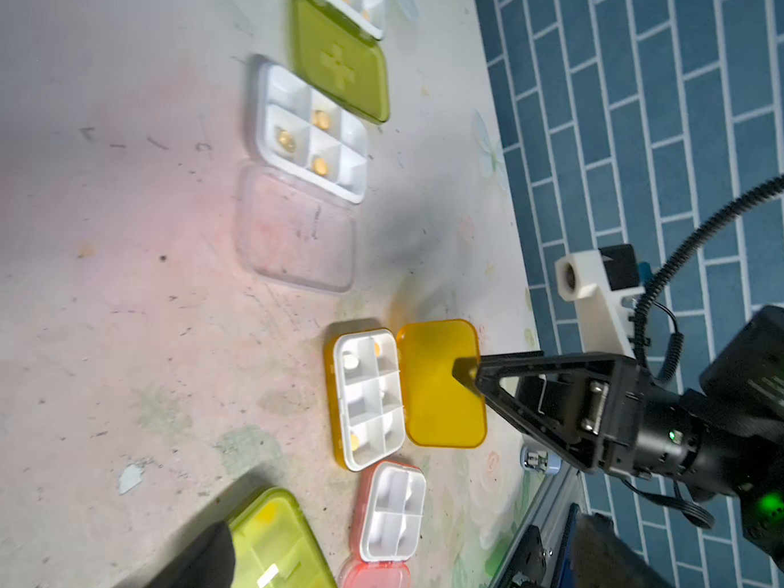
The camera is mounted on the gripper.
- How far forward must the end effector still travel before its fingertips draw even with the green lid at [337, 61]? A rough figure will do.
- around 30 cm
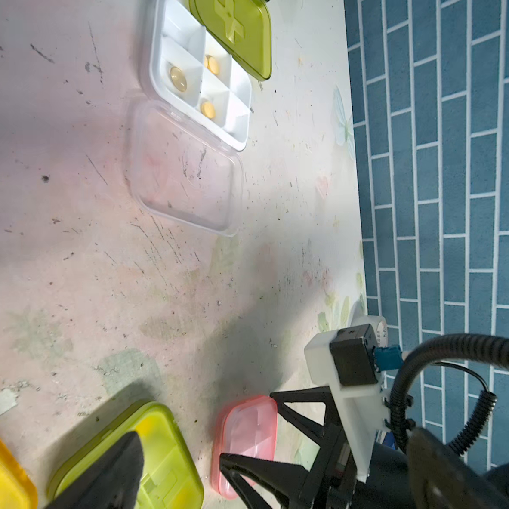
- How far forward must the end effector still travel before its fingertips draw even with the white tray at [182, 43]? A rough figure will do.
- around 21 cm
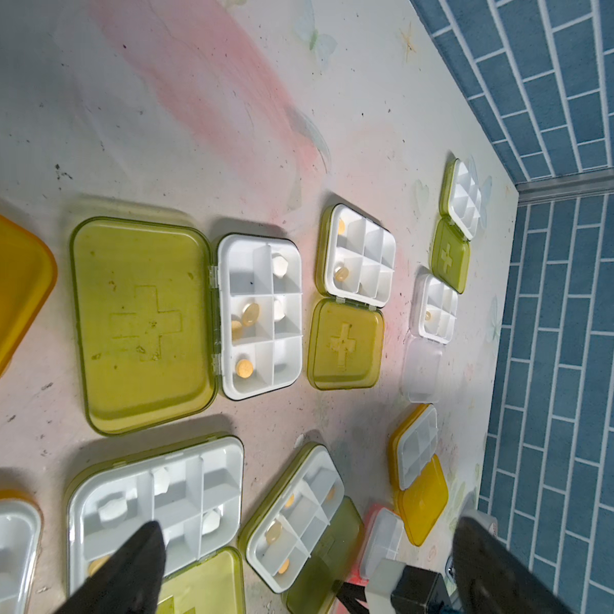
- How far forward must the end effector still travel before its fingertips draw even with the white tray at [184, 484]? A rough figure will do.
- around 8 cm
